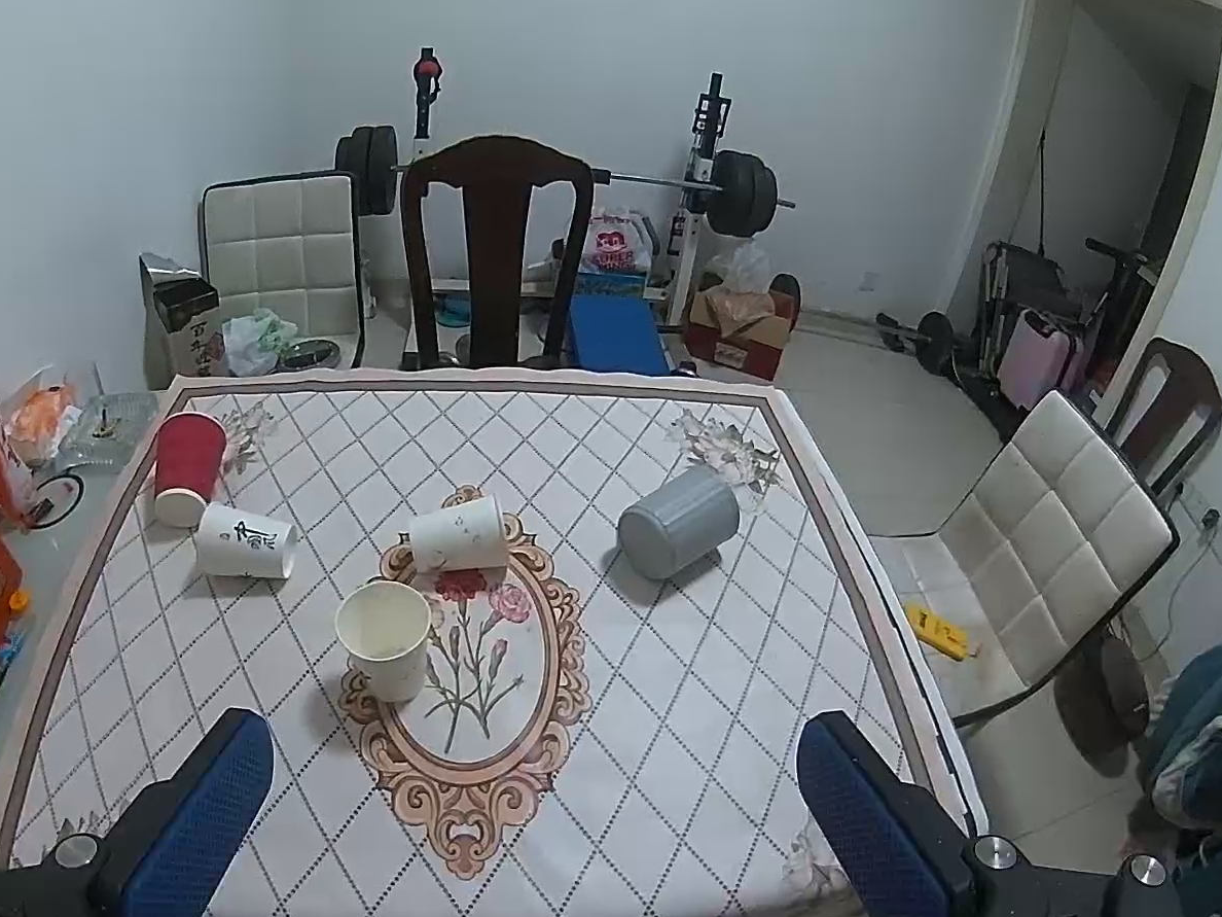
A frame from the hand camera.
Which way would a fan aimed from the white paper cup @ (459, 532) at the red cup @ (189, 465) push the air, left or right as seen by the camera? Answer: Left.
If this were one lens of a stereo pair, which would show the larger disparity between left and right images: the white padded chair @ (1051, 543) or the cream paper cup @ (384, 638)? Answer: The cream paper cup.
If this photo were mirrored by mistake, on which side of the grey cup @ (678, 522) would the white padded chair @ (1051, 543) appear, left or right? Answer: Left.
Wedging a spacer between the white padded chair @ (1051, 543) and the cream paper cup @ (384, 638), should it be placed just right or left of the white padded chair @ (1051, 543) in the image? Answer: Left.
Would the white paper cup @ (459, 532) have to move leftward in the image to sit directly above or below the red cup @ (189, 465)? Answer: Yes.
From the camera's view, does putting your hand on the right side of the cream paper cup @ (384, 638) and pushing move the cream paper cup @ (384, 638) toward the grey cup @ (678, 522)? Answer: No.
